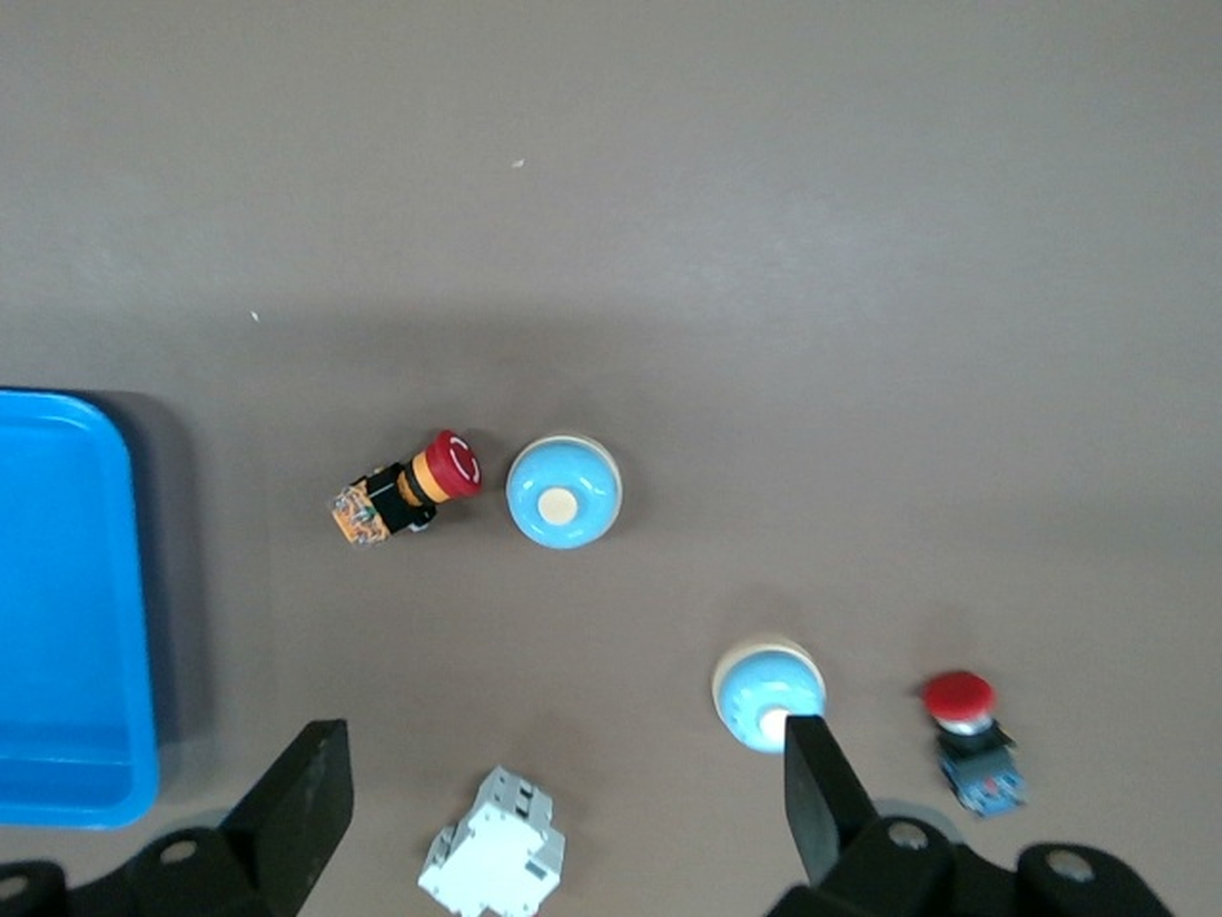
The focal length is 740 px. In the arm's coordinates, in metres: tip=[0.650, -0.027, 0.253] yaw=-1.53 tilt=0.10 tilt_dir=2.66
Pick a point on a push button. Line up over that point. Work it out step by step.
Push button: pixel (409, 486)
Spot straight below the gripper: (611, 488)
Error right in the picture ≈ -0.108 m
Error up in the picture ≈ 0.000 m
Picture right, in the arm's axes = (cos(yaw), sin(yaw)) = (cos(-1.53), sin(-1.53)) = (0.041, -0.999)
Picture up, in the arm's axes = (-sin(yaw), cos(yaw)) = (0.999, 0.041)
Move = error right × picture right + error up × picture up = -0.108 × (0.041, -0.999) + 0.000 × (0.999, 0.041) = (-0.004, 0.108) m
Goal = tip + move = (0.650, -0.027) + (-0.004, 0.108) = (0.646, 0.081) m
Distance to move = √((-0.004)² + 0.108²) = 0.108 m
Lined up to begin with (within 0.02 m)? 0.108 ≥ 0.02, so no
